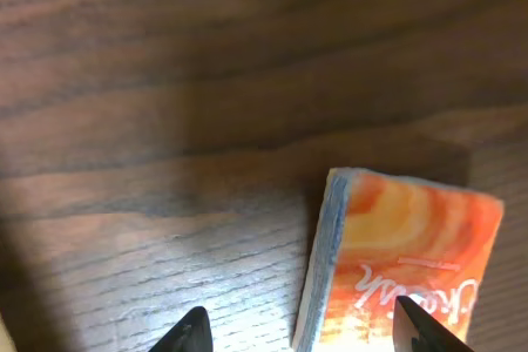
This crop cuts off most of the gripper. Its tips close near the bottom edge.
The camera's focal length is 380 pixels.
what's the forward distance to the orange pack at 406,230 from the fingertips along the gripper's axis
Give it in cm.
2.5

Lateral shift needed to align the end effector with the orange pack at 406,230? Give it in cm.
right: 3.3

